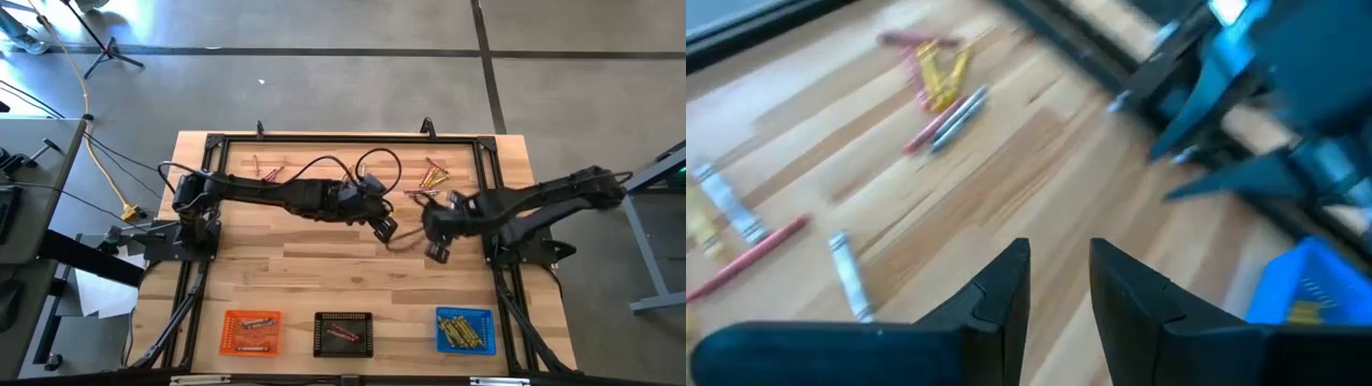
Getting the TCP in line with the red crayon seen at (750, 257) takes 225mm left and 79mm down.
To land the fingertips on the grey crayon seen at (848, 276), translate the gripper 157mm left, 100mm down and 141mm forward.
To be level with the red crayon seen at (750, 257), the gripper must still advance 133mm.
